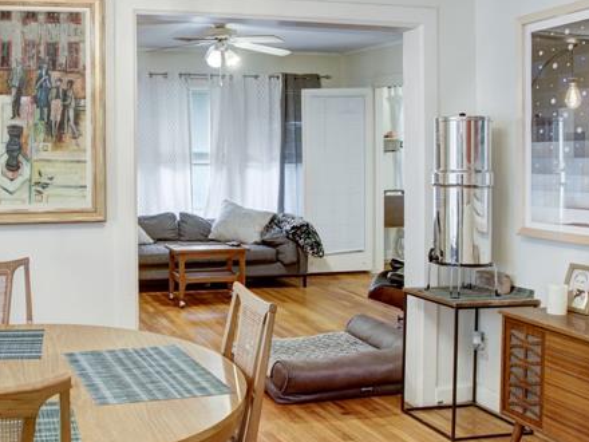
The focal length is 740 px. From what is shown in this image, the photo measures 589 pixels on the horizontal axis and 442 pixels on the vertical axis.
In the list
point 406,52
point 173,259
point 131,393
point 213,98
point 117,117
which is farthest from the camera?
point 213,98

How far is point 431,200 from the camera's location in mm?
4317

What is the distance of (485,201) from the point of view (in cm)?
396

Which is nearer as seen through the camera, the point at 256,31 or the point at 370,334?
the point at 370,334

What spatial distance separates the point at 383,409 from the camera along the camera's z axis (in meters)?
4.33

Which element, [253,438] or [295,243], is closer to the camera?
[253,438]

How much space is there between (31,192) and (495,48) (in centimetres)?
262

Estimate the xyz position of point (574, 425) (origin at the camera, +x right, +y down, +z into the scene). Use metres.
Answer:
(1.09, 0.81, 3.27)

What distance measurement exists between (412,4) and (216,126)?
15.0ft

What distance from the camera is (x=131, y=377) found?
6.89ft

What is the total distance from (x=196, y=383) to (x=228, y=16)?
2.36 meters

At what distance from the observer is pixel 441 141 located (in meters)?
4.02

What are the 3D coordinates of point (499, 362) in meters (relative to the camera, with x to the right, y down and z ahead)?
(1.05, 0.74, 4.25)

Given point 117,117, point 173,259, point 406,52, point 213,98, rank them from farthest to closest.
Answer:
point 213,98
point 173,259
point 406,52
point 117,117

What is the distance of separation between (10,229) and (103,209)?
0.47 m

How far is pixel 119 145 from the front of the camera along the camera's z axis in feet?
11.8

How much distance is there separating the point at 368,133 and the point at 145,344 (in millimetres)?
6581

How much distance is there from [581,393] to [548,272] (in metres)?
0.90

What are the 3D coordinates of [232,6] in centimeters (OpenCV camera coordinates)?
(-33, -112, 381)

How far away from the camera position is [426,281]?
4.33 m

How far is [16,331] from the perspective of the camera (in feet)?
8.43

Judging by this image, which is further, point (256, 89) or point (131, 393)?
point (256, 89)

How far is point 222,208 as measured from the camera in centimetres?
826
